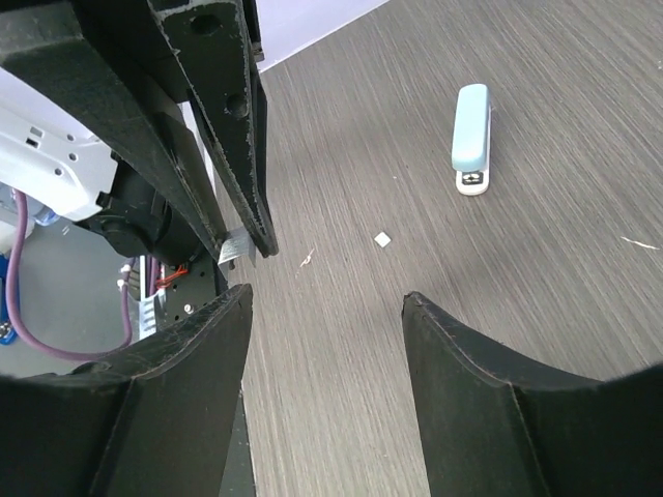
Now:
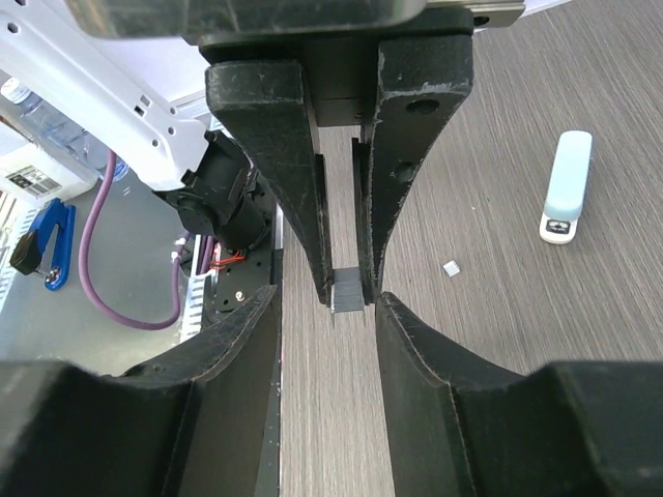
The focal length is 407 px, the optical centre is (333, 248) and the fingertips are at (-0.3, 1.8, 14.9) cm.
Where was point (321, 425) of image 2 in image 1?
[285, 415]
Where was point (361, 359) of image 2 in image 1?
[312, 344]
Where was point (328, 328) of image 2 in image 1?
[278, 321]
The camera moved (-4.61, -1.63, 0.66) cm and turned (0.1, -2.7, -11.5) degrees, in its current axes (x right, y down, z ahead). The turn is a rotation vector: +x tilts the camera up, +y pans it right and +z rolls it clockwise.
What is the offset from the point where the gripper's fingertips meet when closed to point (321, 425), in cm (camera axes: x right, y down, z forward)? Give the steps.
In image 1: (285, 415)
Lens distortion: small
With the camera's turn undone = (285, 415) rotated by (-0.1, 2.7, 11.5) degrees = (272, 404)
Disparity in x = 272 − 321 = -49 px
Pixels from centre = 272 − 333 = -61 px
Depth = (focal length × move right − pixels from centre × move ahead) ÷ disparity = (407 × (-4.61) − (-61) × 0.66) ÷ (-49) = (-1876.27 − (-40.26)) ÷ (-49) = -1836.01 ÷ (-49) = 37.5 cm
Right of the camera = (x − centre x) × depth ÷ focal length = (321 − 333) × 37.5 ÷ 407 = -1.1 cm
Down from the camera = (y − centre y) × depth ÷ focal length = (425 − 248) × 37.5 ÷ 407 = 16.3 cm
From the fingertips = (right, down, depth) − fingertips = (-1.1, 16.3, 37.5) − (-0.3, 1.8, 14.9) = (-0.8, 14.5, 22.6) cm
Between the fingers? no
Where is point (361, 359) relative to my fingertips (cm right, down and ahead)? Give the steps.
In image 1: (312, 344)
Lens distortion: small
With the camera's turn undone = (312, 344) rotated by (-0.1, 2.7, 11.5) degrees = (312, 340)
Disparity in x = 312 − 361 = -49 px
Pixels from centre = 312 − 333 = -21 px
Depth = (focal length × move right − pixels from centre × move ahead) ÷ disparity = (407 × (-4.61) − (-21) × 0.66) ÷ (-49) = (-1876.27 − (-13.86)) ÷ (-49) = -1862.41 ÷ (-49) = 38.0 cm
Right of the camera = (x − centre x) × depth ÷ focal length = (361 − 333) × 38.0 ÷ 407 = 2.6 cm
Down from the camera = (y − centre y) × depth ÷ focal length = (359 − 248) × 38.0 ÷ 407 = 10.4 cm
From the fingertips = (right, down, depth) − fingertips = (2.6, 10.4, 38.0) − (-0.3, 1.8, 14.9) = (2.9, 8.6, 23.1) cm
Between the fingers? no
